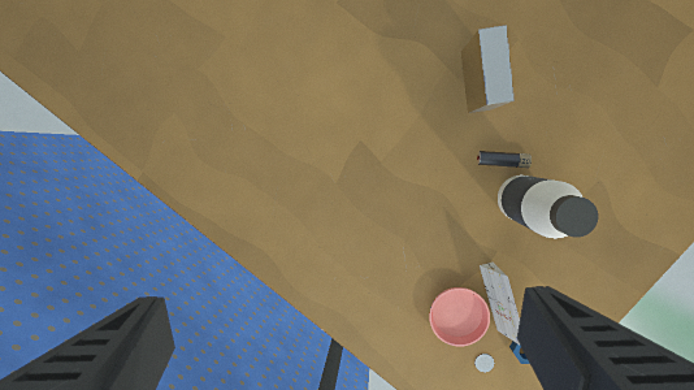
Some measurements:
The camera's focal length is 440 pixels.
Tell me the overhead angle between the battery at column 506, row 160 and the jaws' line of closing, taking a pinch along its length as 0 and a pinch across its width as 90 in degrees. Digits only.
5
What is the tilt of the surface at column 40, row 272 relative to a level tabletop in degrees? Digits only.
90
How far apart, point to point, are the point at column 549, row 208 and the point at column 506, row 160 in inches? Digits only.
4.2
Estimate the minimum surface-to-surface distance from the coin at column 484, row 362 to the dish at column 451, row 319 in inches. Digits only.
0.9
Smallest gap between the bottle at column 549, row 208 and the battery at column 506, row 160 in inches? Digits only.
0.3
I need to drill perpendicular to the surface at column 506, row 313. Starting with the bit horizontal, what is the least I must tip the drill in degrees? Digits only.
15
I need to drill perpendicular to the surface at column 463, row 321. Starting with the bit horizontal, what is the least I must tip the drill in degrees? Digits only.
90
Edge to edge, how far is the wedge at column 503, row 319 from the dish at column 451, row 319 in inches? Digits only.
0.3
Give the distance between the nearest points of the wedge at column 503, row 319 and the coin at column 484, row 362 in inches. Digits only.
1.1
